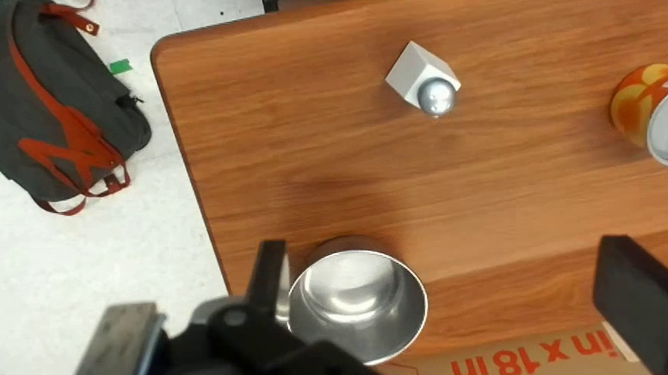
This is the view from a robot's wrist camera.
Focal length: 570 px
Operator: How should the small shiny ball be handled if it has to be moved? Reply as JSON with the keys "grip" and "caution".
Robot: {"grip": "Close the jaws gently and evenly around the middle of the ball", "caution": "It is smooth and round, so it could slip or roll away if nudged"}
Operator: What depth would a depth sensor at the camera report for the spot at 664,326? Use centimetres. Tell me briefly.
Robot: 12.2 cm.
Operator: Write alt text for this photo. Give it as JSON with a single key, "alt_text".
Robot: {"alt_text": "View from above of a wood-grain tabletop with a round metal container, a white block beside a silver ball, and an orange can, with a dark backpack with red-brown straps on the pale floor beside it and black gripper parts in the foreground."}
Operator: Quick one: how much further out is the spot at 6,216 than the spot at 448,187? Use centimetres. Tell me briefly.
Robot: Something like 80.3 cm.
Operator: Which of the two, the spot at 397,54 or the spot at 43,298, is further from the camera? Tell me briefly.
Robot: The spot at 43,298.
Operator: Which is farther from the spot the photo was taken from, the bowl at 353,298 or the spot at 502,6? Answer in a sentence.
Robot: The bowl at 353,298 sits farther back.
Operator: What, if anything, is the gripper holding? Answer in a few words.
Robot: Nothing, it looks empty.
